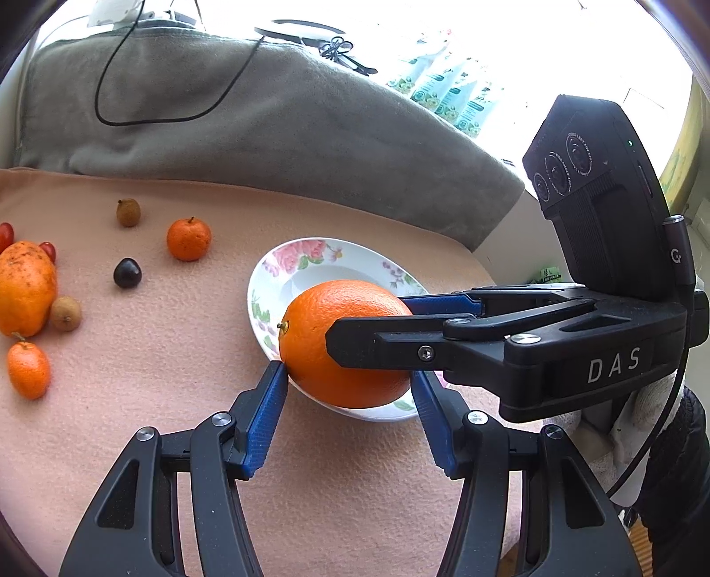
The depth of the grey blanket seen at (266, 124) is 234 millimeters.
The distance between the lens and the white floral plate seen at (284, 270) is 222 millimeters.
The straight-line distance between the large orange seen at (314, 344) and the mandarin seen at (189, 239) is 158 millimeters.
The distance between the camera and pixel (115, 298) comes out to 151 millimeters.
The picture puts the large orange seen at (314, 344) at a depth of 109 millimeters.
Between the grey blanket seen at (266, 124) and the dark cherry seen at (128, 273), the distance is 196 millimeters.
The real-world distance between pixel (306, 348) and the white floral plate seen at (284, 270) is approximately 125 millimeters.
The depth of the mandarin seen at (189, 239) is 192 millimeters.
